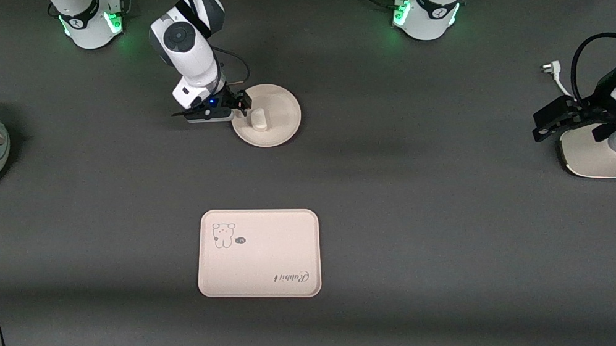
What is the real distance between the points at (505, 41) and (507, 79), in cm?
13.7
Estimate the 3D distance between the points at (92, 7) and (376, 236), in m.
1.010
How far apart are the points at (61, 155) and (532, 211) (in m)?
1.273
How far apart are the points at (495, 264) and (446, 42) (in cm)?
65.3
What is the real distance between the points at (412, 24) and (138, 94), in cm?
84.4
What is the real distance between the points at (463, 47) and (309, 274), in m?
0.825
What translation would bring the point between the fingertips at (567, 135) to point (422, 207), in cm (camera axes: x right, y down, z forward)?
-4.4, 16.0, 42.1
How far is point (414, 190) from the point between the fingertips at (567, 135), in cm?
45.5
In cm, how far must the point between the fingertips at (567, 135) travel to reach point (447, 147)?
47.6
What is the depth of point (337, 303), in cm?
97.8
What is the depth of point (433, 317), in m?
0.952
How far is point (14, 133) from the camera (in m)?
1.173
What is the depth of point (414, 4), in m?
1.156
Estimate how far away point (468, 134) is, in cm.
110.9
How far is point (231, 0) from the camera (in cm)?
129.7
